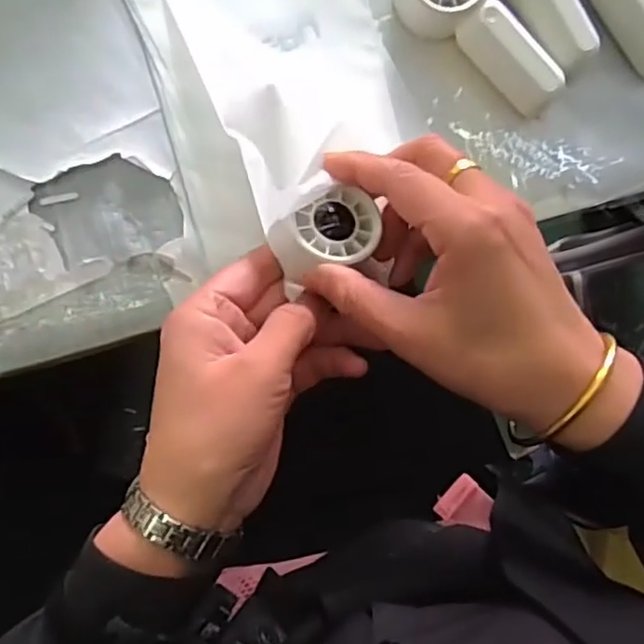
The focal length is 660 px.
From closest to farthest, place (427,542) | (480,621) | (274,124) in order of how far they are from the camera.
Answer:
(480,621), (274,124), (427,542)

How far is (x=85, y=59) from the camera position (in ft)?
1.217

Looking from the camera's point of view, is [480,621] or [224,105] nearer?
[480,621]

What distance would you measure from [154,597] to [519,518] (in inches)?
7.44

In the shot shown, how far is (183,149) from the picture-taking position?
1.205 feet

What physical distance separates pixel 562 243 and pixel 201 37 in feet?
3.064

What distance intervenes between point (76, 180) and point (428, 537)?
0.282 metres

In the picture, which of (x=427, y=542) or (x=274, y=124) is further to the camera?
(x=427, y=542)

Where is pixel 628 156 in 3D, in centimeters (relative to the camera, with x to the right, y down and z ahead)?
(18.6, -9.8, 40.0)

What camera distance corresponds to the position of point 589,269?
0.988 meters

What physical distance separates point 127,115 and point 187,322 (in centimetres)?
13.8

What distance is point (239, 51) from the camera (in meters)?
0.367

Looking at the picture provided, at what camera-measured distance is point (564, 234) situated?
1183 mm

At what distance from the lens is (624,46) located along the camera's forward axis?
39.2cm

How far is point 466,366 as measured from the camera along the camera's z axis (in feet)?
0.901

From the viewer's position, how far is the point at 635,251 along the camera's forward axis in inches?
35.35

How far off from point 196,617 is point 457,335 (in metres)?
0.174

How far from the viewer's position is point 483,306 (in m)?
0.265

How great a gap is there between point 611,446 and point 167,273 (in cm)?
24.5

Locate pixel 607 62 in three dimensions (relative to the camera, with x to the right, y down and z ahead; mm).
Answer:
(170, -152, 399)

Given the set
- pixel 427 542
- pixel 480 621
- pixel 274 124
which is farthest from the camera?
pixel 427 542

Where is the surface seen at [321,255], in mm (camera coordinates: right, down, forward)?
(0, -30, 311)
